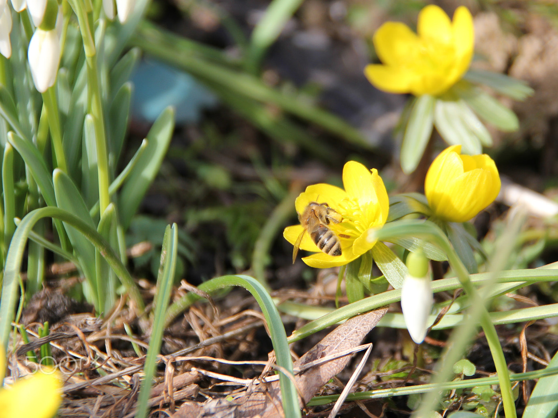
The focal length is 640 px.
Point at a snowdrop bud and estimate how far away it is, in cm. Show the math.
Location: (417, 297)
Endpoints: (417, 253), (417, 343)
Apparent size = 343 − 253 = 90 px
True size ≈ 2.4 cm
Distance = focal length × true size ÷ apparent size = 640 × 2.4 ÷ 90 = 17.1 cm
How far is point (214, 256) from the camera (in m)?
0.319
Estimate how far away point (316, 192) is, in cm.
23.5
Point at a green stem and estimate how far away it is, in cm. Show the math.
Location: (54, 127)
Endpoints: (48, 88), (63, 171)
Apparent size = √((63 − 48)² + (171 − 88)²) = 84 px
True size ≈ 2.8 cm
Distance = focal length × true size ÷ apparent size = 640 × 2.8 ÷ 84 = 21.3 cm
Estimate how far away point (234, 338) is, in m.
0.244
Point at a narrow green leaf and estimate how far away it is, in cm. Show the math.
Location: (272, 326)
Endpoints: (213, 280), (300, 411)
Apparent size = √((300 − 213)² + (411 − 280)²) = 157 px
True size ≈ 4.9 cm
Distance = focal length × true size ÷ apparent size = 640 × 4.9 ÷ 157 = 20.0 cm
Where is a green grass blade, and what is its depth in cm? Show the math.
Location: (76, 237)
Endpoints: (61, 170), (101, 311)
Apparent size = √((101 − 61)² + (311 − 170)²) = 147 px
True size ≈ 5.1 cm
Distance = focal length × true size ÷ apparent size = 640 × 5.1 ÷ 147 = 22.2 cm
